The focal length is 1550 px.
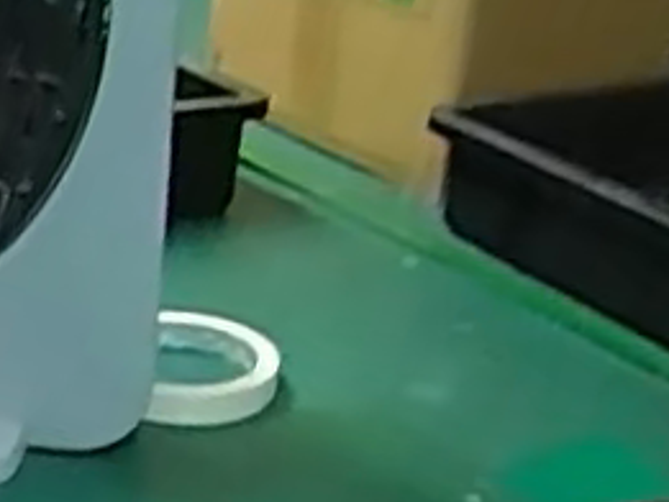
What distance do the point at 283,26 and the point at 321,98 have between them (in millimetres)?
80

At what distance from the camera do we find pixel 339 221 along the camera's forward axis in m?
1.017

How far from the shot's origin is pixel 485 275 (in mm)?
942

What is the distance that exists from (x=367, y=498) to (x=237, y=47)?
2.158 feet

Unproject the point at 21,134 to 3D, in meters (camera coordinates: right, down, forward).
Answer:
(-0.130, -0.049, 0.645)

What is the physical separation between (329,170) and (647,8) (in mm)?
244

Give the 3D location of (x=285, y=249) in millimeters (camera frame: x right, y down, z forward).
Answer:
(-30, -1, 974)

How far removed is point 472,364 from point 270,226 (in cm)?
26.4

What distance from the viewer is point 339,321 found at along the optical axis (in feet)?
2.809

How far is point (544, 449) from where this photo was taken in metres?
0.740

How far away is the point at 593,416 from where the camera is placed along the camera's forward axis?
2.578ft

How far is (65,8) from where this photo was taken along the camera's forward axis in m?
0.589

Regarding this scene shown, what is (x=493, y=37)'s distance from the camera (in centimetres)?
116.8

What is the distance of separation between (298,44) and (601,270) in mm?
431

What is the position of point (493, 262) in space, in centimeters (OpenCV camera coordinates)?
(9.3, 0.8, 95.2)

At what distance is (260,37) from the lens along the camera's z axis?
49.47 inches

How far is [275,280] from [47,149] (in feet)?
0.943

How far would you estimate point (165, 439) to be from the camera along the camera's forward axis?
2.346 feet
